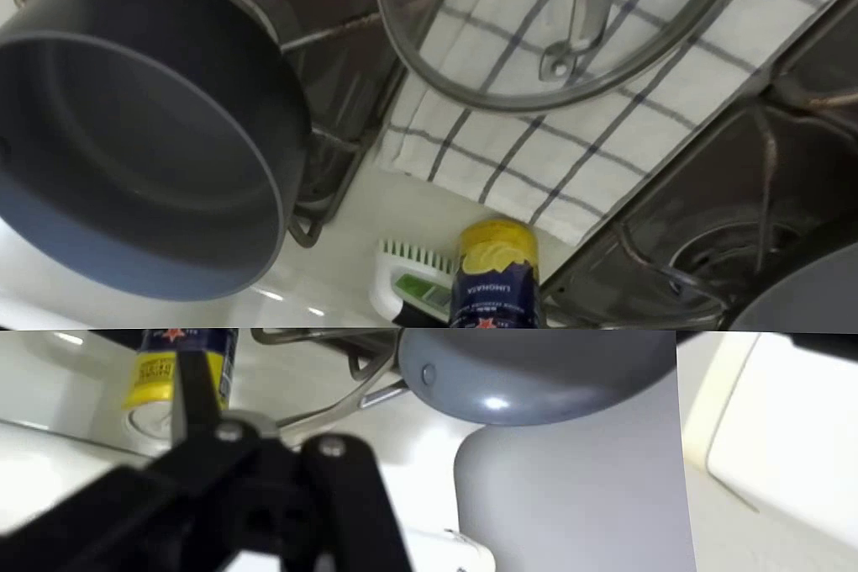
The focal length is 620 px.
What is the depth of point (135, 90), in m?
0.38
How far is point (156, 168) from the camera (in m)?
0.41
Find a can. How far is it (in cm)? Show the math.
Position in the image: (494, 284)
Opposite edges: (455, 273), (537, 273)
Span in the image = 537 - 455 = 82 px
True span ≈ 5.4 cm
Depth = focal length · true span / span in the image = 620 · 5.4 / 82 = 40.8 cm
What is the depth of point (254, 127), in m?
0.28
